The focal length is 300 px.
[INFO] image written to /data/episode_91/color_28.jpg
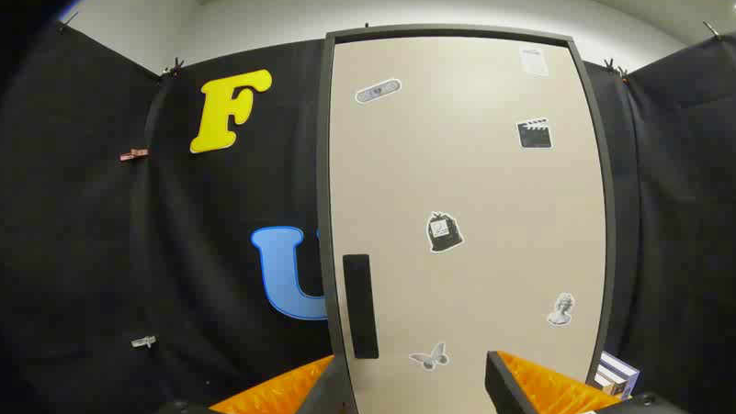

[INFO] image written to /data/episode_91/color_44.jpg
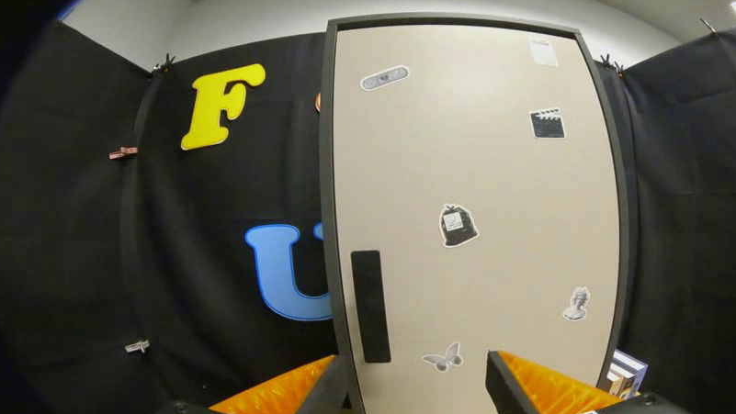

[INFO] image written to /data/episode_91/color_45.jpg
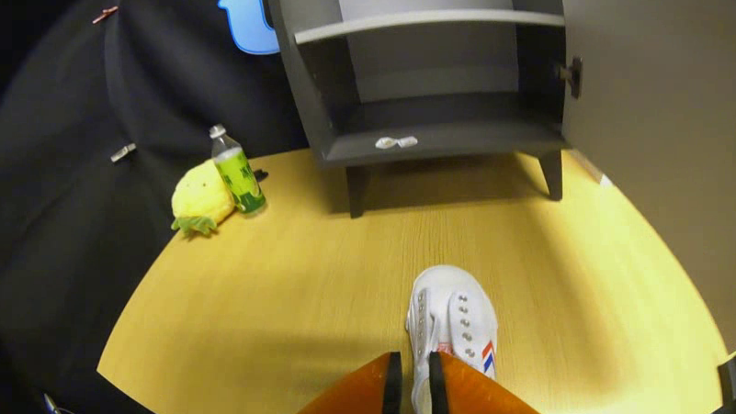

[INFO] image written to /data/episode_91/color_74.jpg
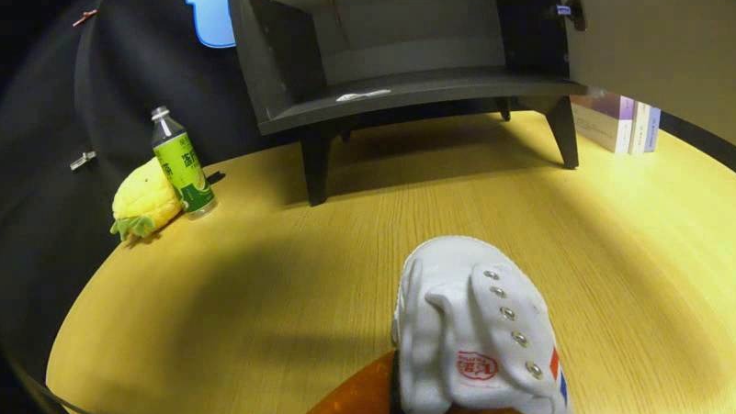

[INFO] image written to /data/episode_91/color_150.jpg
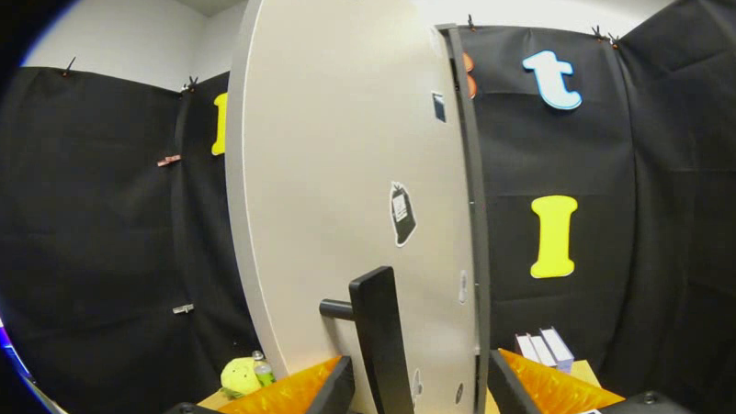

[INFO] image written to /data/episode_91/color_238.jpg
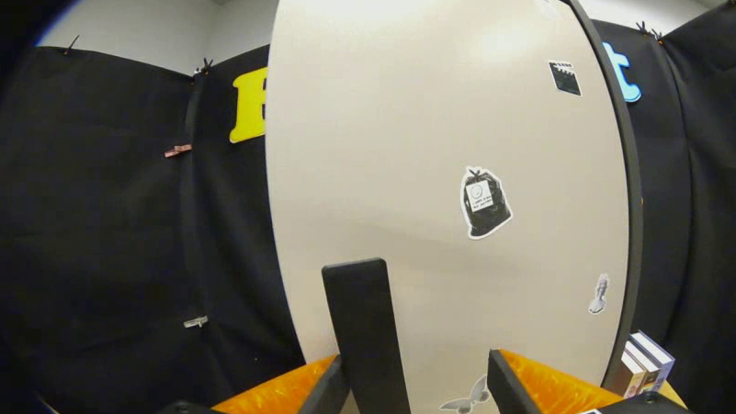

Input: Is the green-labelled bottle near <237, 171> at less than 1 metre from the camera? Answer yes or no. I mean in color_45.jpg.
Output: Yes
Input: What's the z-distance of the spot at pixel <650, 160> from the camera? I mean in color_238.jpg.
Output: Approximately 0.616 metres
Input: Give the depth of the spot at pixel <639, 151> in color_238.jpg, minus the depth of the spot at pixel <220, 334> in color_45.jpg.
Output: 0.302 metres
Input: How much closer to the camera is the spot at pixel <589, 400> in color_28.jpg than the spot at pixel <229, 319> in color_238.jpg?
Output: 0.795 metres
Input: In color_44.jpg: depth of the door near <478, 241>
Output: Approximately 0.297 metres
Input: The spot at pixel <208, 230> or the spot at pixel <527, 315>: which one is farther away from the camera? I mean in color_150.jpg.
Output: The spot at pixel <208, 230>
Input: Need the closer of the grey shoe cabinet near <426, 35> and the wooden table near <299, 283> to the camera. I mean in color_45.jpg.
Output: The wooden table
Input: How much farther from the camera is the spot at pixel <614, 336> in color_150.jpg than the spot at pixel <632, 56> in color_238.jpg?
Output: 0.117 metres
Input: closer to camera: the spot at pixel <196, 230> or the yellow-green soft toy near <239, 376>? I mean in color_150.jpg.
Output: The yellow-green soft toy near <239, 376>
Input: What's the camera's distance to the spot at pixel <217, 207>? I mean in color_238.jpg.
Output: Approximately 0.891 metres
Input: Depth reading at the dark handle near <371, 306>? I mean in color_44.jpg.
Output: Approximately 0.306 metres
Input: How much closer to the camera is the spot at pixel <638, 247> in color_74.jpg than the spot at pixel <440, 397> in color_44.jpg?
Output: 0.117 metres
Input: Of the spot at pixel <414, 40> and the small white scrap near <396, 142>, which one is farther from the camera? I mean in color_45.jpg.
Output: The spot at pixel <414, 40>
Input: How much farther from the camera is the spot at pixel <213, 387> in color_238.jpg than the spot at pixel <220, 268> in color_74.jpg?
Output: 0.496 metres
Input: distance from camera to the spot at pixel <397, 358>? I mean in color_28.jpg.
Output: Approximately 0.323 metres
